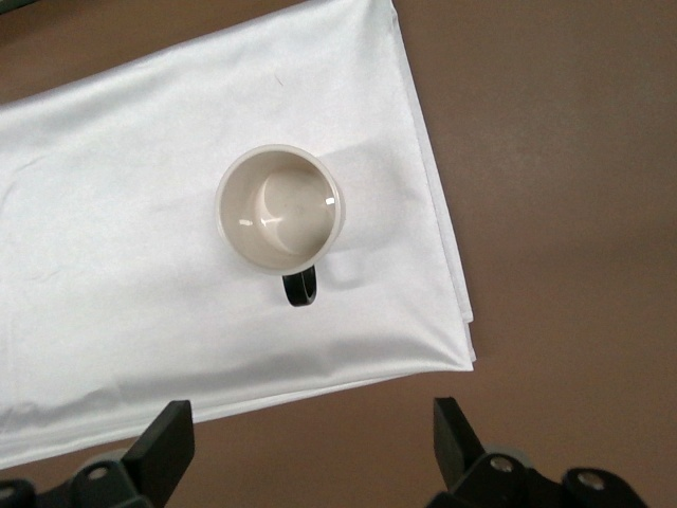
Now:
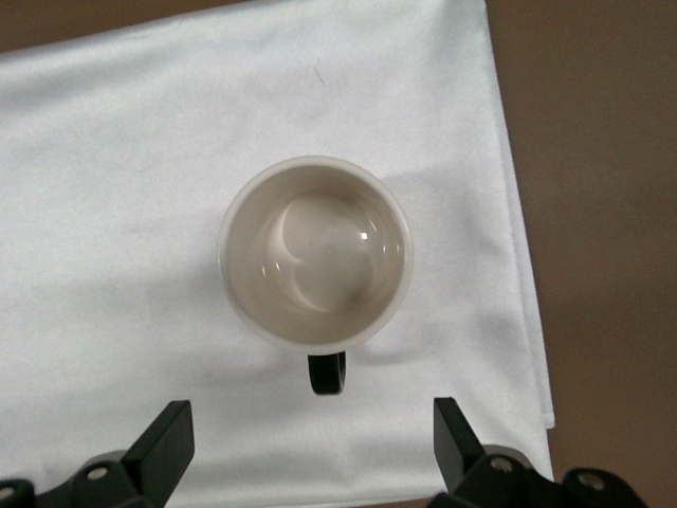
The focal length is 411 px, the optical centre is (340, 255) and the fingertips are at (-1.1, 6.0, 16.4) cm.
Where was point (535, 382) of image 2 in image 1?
[454, 289]
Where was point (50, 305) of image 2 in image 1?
[105, 270]
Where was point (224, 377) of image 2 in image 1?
[234, 309]
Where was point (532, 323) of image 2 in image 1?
[449, 247]
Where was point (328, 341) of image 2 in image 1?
[296, 265]
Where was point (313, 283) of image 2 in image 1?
[290, 235]
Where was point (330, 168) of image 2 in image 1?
[285, 152]
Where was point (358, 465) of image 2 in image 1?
[333, 360]
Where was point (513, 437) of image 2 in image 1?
[441, 332]
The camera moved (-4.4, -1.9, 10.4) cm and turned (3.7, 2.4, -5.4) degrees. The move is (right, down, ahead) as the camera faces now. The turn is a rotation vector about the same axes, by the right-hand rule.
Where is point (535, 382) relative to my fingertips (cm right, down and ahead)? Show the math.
Match in image 1: (454, 289)
Lens distortion: small
With the camera's turn undone = (454, 289) rotated by (-3.7, -2.4, 5.4) degrees = (432, 325)
Disparity in x = 432 − 535 = -103 px
Pixels from centre = 432 − 340 = 92 px
Depth = (focal length × move right − pixels from centre × move ahead) / disparity = (411 × (-4.4) − 92 × 10.4) / (-103) = (-1808.4 − 956.8) / (-103) = -2765.2 / (-103) = 26.8 cm
Right of the camera ≈ 12.9 cm
Down from the camera ≈ 8.4 cm
From the fingertips = (right, down, depth) − fingertips = (12.9, 8.4, 26.8) − (-1.1, 6.0, 16.4) = (14.0, 2.4, 10.4) cm
If I closed now, would that point be between the fingertips? no
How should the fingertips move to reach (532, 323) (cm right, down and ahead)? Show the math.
Match in image 1: (449, 247)
Lens distortion: small
With the camera's turn undone = (449, 247) rotated by (-3.7, -2.4, 5.4) degrees = (430, 283)
Disparity in x = 430 − 532 = -102 px
Pixels from centre = 430 − 340 = 90 px
Depth = (focal length × move right − pixels from centre × move ahead) / disparity = (411 × (-4.4) − 90 × 10.4) / (-102) = (-1808.4 − 936) / (-102) = -2744.4 / (-102) = 26.9 cm
Right of the camera = (x − centre x) × depth / focal length = (532 − 340) × 26.9 / 411 = 12.6 cm
Down from the camera = (y − centre y) × depth / focal length = (323 − 255) × 26.9 / 411 = 4.5 cm
From the fingertips = (right, down, depth) − fingertips = (12.6, 4.5, 26.9) − (-1.1, 6.0, 16.4) = (13.7, -1.5, 10.5) cm
If I closed now, would that point be between the fingertips? no
